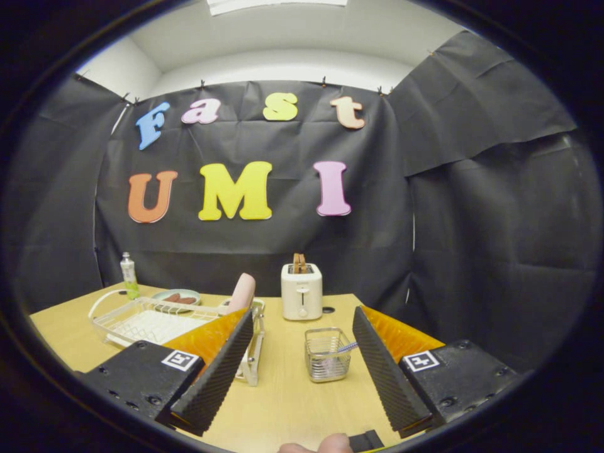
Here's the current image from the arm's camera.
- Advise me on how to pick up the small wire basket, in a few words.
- Grip it gently by its rim, keeping it level.
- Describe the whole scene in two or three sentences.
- A fisheye view shows a light wooden table in front of black cloth, where colorful letters spell "Fast UMI". On the table are a white toaster with bread in it, a small wire basket, a white rack and a bottle. Two black and orange gripper jaws reach in from the sides, and part of a person's hand shows at the bottom edge.
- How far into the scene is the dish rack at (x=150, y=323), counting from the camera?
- 378 mm
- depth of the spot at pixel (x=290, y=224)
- 876 mm
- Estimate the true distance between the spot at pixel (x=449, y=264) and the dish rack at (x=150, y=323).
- 1103 mm
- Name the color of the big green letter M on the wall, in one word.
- Yellow
